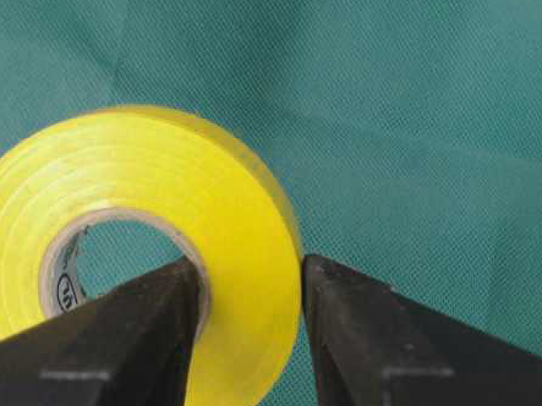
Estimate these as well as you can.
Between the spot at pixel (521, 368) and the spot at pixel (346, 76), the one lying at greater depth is the spot at pixel (346, 76).
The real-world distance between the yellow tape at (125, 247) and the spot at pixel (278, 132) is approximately 64 mm.
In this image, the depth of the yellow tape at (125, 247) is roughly 247 mm.
